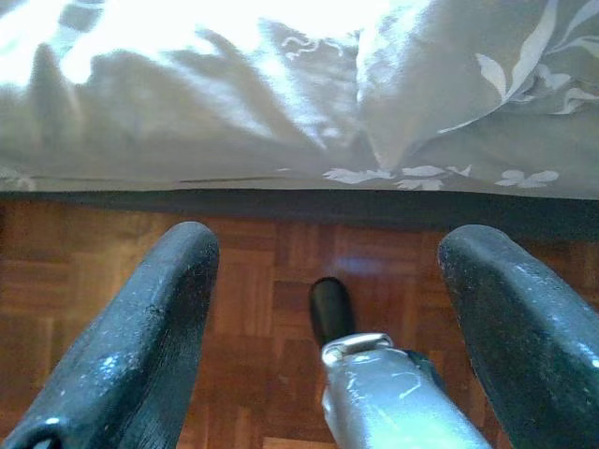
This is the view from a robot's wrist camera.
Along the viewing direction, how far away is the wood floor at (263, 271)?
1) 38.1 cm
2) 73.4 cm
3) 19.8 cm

2

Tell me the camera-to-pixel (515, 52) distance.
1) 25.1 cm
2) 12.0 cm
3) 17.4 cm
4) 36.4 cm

3

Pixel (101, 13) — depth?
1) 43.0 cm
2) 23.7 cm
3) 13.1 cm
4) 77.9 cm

2

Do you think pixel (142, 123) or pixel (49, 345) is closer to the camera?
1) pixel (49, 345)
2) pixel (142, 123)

2

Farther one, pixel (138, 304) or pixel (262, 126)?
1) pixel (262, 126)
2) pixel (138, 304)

1

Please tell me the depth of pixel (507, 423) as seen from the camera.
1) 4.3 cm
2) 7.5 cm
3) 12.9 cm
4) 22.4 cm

2

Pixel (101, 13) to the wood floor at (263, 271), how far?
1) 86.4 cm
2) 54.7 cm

2

